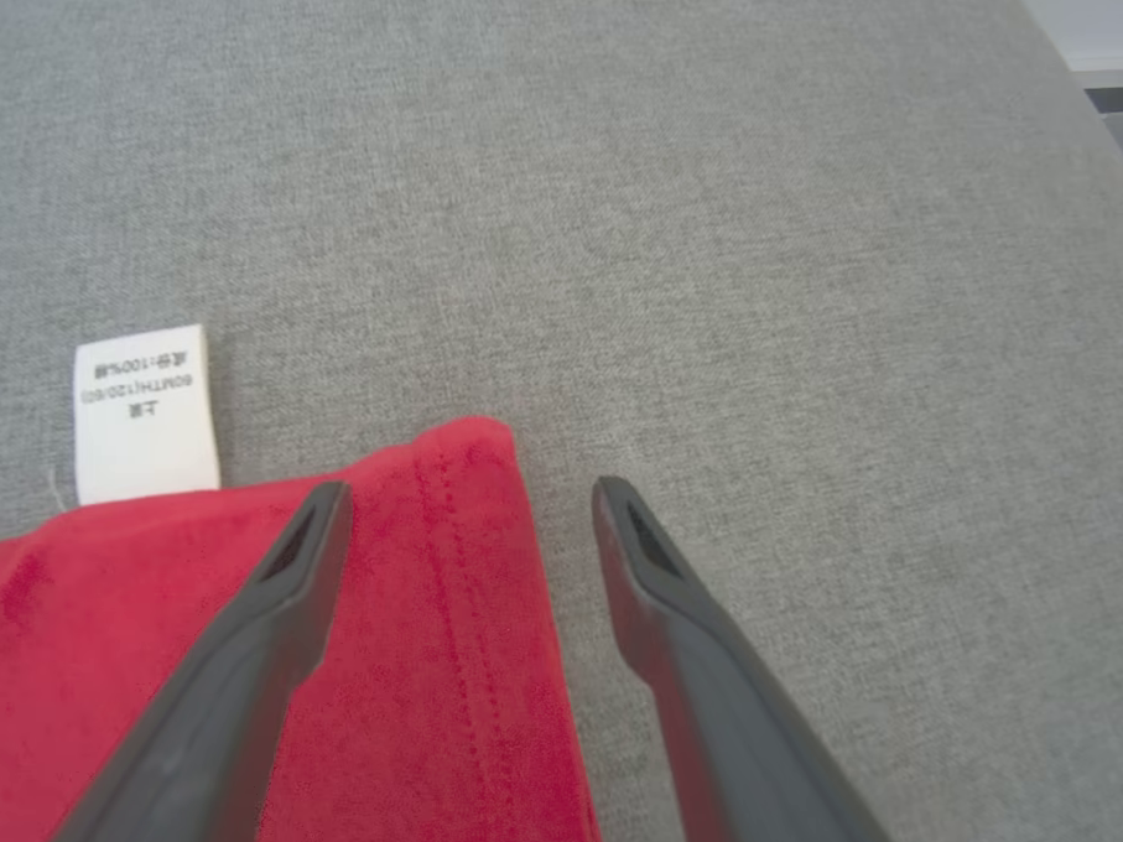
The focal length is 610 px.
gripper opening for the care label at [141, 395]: 2.6 centimetres
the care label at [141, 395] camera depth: 11.5 centimetres
